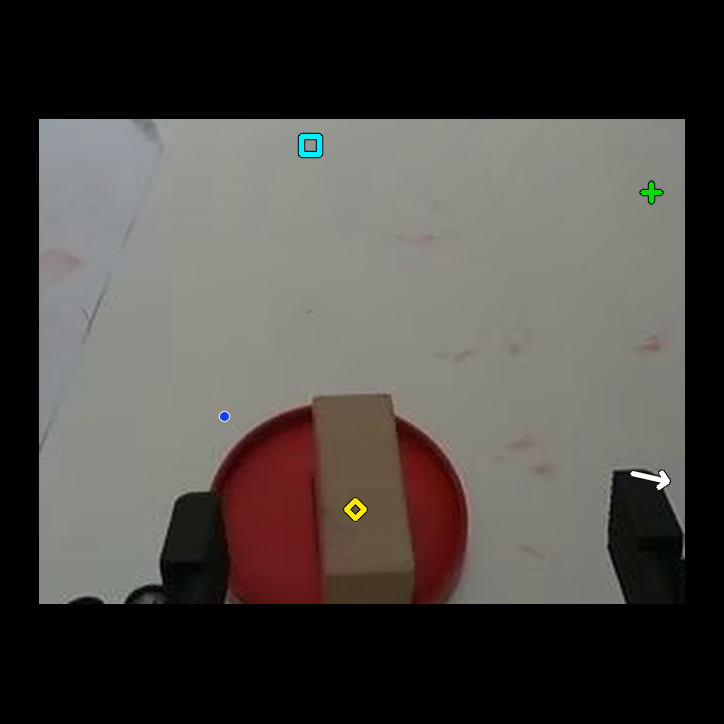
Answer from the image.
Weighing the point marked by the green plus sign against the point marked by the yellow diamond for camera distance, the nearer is the point marked by the yellow diamond.
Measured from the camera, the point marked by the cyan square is 13.2 inches away.
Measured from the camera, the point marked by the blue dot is 10.4 inches away.
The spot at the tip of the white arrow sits 10.0 inches from the camera.
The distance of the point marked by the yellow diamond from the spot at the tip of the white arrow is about 4.0 inches.
